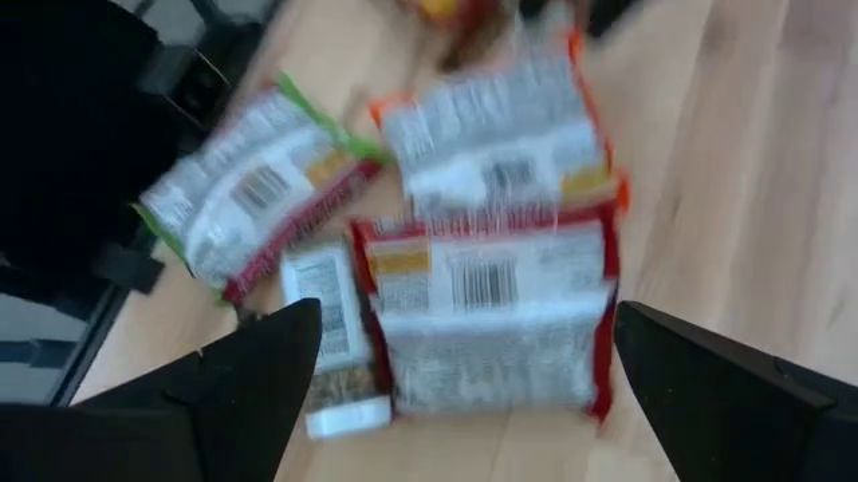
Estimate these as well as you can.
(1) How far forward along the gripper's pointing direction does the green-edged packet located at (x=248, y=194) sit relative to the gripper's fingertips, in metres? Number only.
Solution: 0.159
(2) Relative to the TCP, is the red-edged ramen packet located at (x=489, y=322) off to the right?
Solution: yes
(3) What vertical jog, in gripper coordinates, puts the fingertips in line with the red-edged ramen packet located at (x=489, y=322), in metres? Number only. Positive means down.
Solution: 0.047
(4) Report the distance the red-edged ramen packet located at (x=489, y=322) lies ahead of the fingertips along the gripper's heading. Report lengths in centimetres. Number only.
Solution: 7.6
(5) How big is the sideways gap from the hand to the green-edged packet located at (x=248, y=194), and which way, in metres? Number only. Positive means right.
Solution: -0.120
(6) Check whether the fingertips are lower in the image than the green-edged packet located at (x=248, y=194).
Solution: yes
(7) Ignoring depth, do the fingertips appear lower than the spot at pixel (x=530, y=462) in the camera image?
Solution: no
